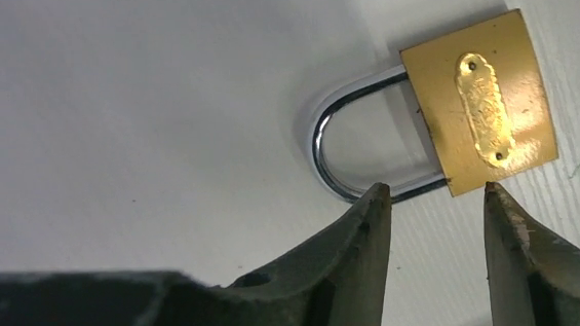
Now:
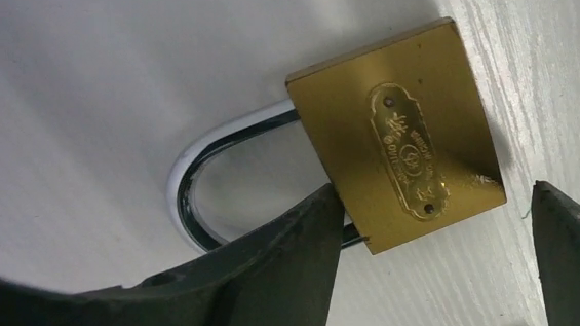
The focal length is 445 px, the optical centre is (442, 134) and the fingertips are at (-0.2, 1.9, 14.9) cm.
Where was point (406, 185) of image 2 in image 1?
[482, 134]
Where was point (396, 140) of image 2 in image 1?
[476, 97]
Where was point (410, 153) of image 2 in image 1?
[486, 108]
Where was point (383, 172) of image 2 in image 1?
[465, 123]
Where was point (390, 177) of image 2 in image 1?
[470, 126]
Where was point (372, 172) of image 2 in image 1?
[457, 122]
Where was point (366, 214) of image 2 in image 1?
[451, 158]
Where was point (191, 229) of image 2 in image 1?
[322, 173]
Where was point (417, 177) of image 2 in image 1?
[490, 128]
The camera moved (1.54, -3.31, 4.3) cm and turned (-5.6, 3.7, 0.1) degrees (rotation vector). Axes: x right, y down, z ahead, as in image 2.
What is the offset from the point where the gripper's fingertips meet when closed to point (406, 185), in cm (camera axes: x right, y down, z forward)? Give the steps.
Same point in image 1: (482, 134)
Lens distortion: small
Corrected for the turn = (482, 134) rotated by (5.6, -3.7, -0.1) degrees = (453, 90)
Parallax in y = 90 - 185 = -95 px
Pixels from centre = 90 - 134 = -44 px
Depth = (focal length × move down - pixels from centre × move ahead) / parallax = (445 × (-3.31) - (-44) × 4.3) / (-95) = (-1472.95 - (-189.2)) / (-95) = -1283.75 / (-95) = 13.5 cm
Right of the camera = (x - centre x) × depth / focal length = (406 - 442) × 13.5 / 445 = -1.1 cm
Down from the camera = (y - centre y) × depth / focal length = (185 - 134) × 13.5 / 445 = 1.5 cm
From the fingertips = (right, down, depth) - fingertips = (-1.1, 1.5, 13.5) - (-0.2, 1.9, 14.9) = (-0.9, -0.4, -1.4) cm
Would the fingertips close on that exact spot? maybe
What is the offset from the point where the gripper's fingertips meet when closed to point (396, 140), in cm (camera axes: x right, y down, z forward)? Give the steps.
Same point in image 1: (476, 97)
Lens distortion: small
Corrected for the turn = (476, 97) rotated by (5.6, -3.7, -0.1) degrees = (447, 53)
Parallax in y = 53 - 140 = -87 px
Pixels from centre = 53 - 134 = -81 px
Depth = (focal length × move down - pixels from centre × move ahead) / parallax = (445 × (-3.31) - (-81) × 4.3) / (-87) = (-1472.95 - (-348.3)) / (-87) = -1124.65 / (-87) = 12.9 cm
Right of the camera = (x - centre x) × depth / focal length = (396 - 442) × 12.9 / 445 = -1.3 cm
Down from the camera = (y - centre y) × depth / focal length = (140 - 134) × 12.9 / 445 = 0.2 cm
From the fingertips = (right, down, depth) - fingertips = (-1.3, 0.2, 12.9) - (-0.2, 1.9, 14.9) = (-1.1, -1.7, -2.0) cm
Would the fingertips close on that exact spot? no
